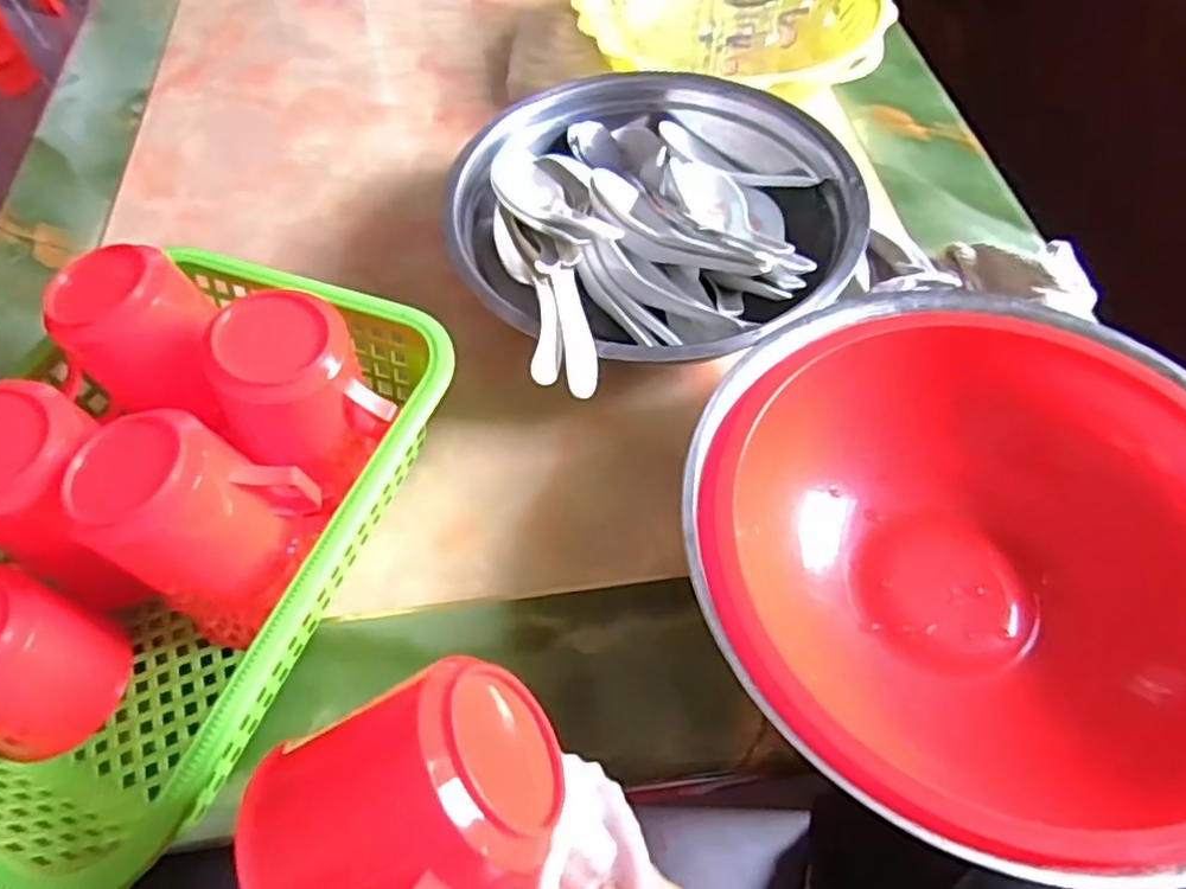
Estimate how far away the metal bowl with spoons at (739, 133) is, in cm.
49.7
